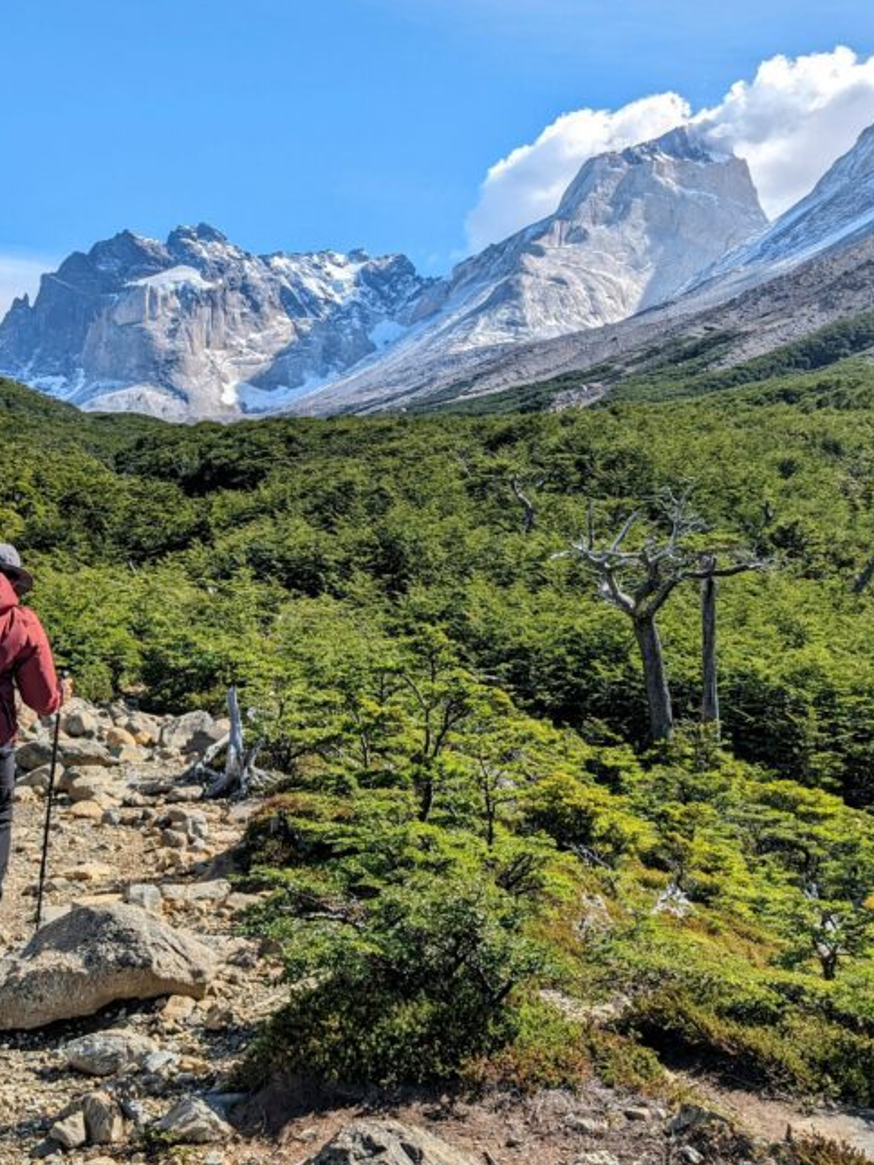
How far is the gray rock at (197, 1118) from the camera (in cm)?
398.6
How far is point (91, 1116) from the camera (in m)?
4.023
